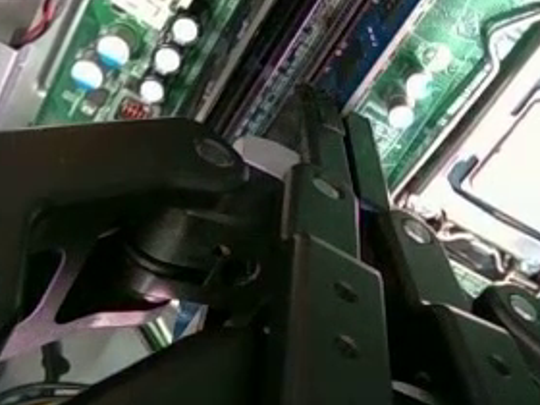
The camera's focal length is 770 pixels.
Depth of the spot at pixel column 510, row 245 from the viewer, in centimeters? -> 20.5 cm
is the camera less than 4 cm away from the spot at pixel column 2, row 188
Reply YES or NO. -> NO
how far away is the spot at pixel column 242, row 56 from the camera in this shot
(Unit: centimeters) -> 17.5 cm
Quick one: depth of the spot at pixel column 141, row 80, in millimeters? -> 185 mm
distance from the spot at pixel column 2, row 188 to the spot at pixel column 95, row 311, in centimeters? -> 3.2 cm
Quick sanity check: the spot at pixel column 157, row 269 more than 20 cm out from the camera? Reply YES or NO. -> NO
